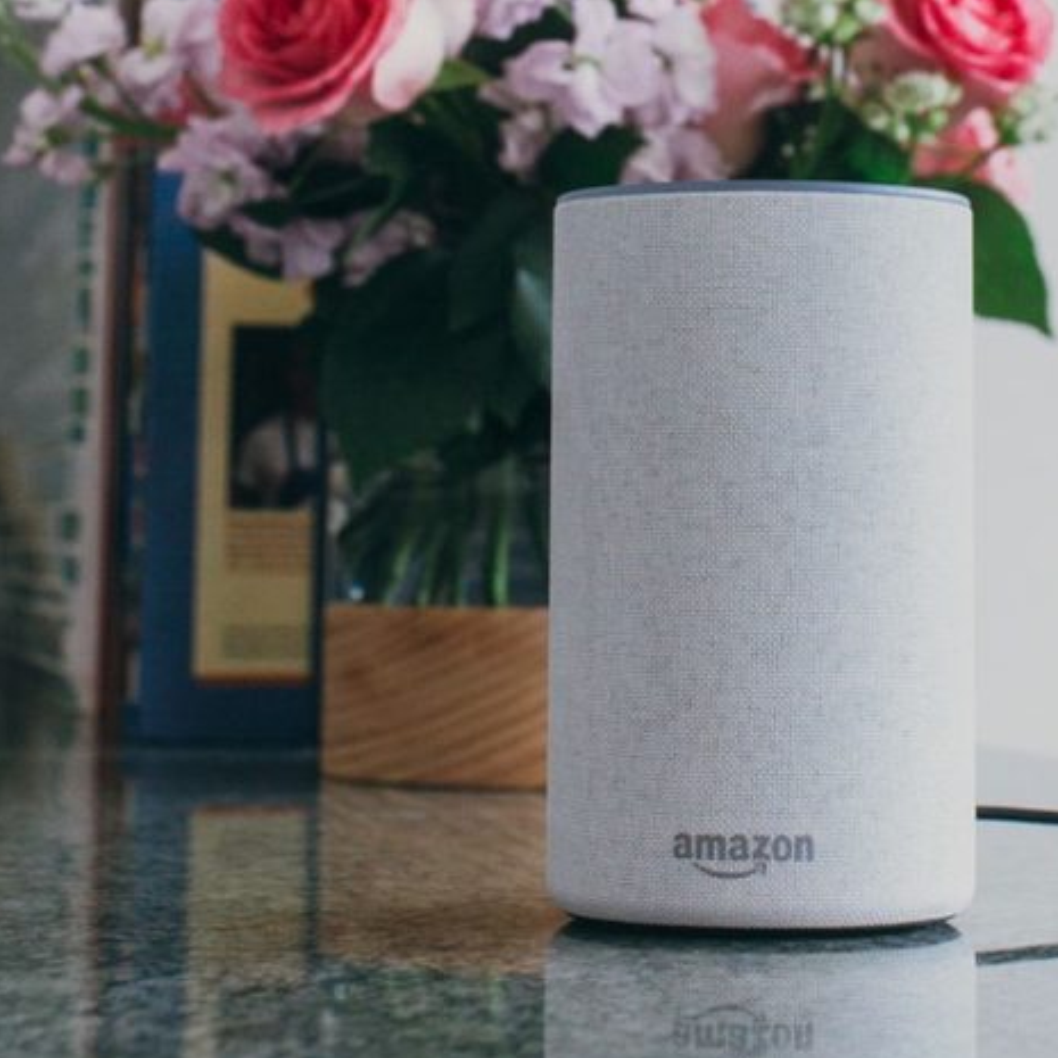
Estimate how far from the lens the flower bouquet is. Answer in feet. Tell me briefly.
Close to 4.0 ft.

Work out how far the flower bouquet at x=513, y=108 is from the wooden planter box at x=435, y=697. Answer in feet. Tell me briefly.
About 0.5 ft.

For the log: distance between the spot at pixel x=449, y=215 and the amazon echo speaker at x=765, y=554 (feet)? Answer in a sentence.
The distance is about 1.1 ft.

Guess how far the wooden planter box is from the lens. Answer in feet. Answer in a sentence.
I'd estimate 4.1 ft.

